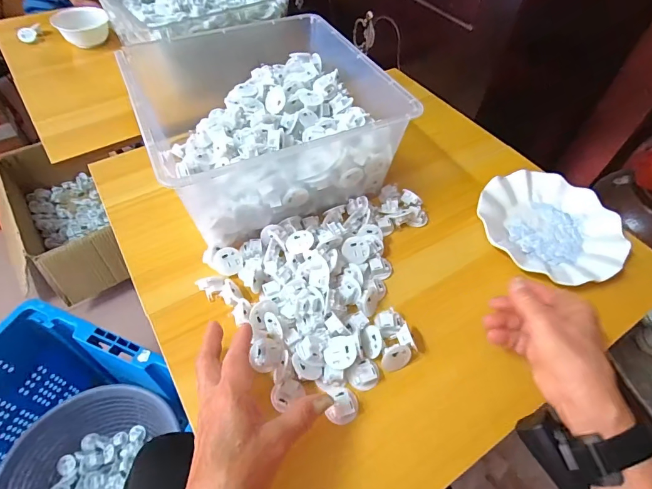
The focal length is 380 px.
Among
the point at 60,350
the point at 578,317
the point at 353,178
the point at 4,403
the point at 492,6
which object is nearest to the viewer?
the point at 578,317

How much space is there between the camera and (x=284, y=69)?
57.8cm

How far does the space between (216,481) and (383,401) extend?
184 millimetres

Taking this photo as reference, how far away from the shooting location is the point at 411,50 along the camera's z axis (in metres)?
0.738

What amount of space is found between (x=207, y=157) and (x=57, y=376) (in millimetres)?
647

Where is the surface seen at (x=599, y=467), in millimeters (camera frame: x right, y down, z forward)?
(207, 169, 291)

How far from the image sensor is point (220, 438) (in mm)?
268

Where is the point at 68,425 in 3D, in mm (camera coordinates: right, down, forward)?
(-507, 357, 758)

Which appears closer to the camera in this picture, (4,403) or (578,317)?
(578,317)

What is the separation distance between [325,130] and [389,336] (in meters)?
0.264

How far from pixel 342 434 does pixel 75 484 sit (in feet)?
2.163

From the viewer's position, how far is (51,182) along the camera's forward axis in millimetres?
1241

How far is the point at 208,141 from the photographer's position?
0.515m

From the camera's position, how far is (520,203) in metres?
0.555

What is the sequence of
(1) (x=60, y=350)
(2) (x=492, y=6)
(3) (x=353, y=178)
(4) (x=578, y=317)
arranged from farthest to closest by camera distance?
(1) (x=60, y=350) > (2) (x=492, y=6) > (3) (x=353, y=178) > (4) (x=578, y=317)

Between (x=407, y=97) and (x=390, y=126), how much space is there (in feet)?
0.134

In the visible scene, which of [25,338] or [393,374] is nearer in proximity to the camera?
[393,374]

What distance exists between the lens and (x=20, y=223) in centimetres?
98.4

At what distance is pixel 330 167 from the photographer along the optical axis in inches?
18.42

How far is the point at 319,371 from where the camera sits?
379 millimetres

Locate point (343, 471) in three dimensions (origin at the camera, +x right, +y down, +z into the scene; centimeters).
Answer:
(1.6, 20.4, 34.6)

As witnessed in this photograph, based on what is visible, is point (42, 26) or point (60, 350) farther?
point (42, 26)

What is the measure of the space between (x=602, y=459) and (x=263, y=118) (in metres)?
0.486
